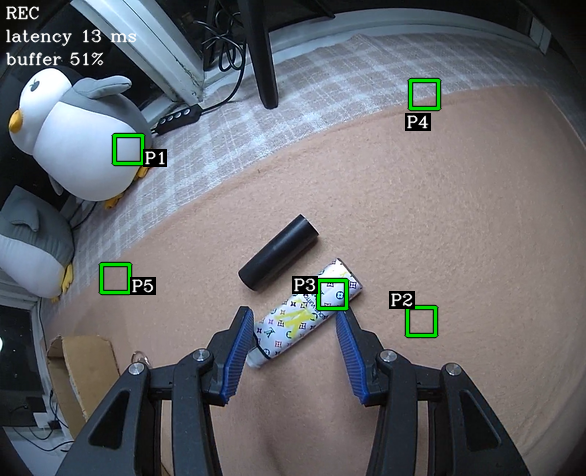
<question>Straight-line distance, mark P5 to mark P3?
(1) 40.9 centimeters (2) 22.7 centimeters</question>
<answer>(2)</answer>
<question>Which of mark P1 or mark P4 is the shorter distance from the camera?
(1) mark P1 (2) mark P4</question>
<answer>(2)</answer>
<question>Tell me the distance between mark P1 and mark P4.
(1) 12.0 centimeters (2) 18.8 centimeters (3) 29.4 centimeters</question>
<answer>(3)</answer>
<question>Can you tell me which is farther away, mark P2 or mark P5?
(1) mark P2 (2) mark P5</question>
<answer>(2)</answer>
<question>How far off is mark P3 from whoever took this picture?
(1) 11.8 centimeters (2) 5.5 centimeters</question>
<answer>(1)</answer>
